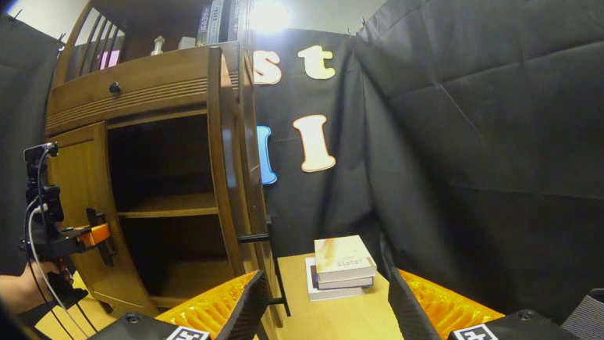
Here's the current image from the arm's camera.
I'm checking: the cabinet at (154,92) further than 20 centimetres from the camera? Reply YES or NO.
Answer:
YES
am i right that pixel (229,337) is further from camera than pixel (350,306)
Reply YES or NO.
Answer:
NO
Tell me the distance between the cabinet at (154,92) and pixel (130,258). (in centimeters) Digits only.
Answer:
42.6
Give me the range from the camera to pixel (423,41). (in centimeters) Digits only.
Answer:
73.3
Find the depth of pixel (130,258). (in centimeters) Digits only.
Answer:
46.0
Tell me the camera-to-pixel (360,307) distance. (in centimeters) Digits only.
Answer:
59.0
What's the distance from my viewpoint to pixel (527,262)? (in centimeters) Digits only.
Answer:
40.1
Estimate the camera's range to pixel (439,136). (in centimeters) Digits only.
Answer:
73.9
